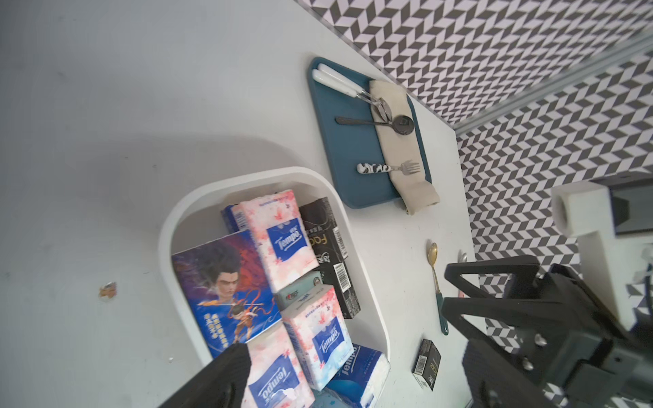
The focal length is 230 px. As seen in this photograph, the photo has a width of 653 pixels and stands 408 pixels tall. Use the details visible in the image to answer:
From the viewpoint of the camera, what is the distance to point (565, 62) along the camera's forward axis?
1.874ft

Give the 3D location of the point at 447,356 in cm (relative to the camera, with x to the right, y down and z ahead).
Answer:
(22.4, 28.0, 47.9)

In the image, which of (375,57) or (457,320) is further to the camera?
(375,57)

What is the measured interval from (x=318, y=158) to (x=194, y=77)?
163mm

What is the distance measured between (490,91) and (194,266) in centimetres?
80.2

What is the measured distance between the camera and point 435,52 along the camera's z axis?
498 millimetres

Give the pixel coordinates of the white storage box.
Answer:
[166, 226]

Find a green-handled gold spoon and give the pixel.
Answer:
(442, 314)

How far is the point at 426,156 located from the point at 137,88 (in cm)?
53.6

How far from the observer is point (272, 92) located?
29.1 cm

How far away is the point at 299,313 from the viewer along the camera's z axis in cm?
20.1

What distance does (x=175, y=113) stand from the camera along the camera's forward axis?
0.694 ft

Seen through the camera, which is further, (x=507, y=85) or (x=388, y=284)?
(x=507, y=85)

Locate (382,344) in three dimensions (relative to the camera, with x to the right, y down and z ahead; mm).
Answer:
(50, 145, 269)

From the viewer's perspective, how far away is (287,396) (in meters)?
0.18

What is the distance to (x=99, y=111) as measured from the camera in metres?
0.18

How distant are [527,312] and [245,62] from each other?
13.94 inches

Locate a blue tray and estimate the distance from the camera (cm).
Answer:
[353, 148], 37.8 cm

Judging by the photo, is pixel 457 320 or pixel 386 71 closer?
pixel 457 320

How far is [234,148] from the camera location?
0.24 m
